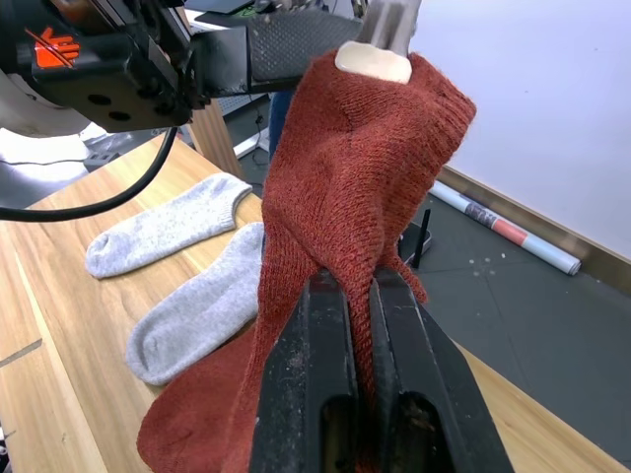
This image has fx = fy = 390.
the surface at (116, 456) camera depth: 26.9 cm
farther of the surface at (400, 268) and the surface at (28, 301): The surface at (28, 301)
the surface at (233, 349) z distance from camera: 29.9 cm
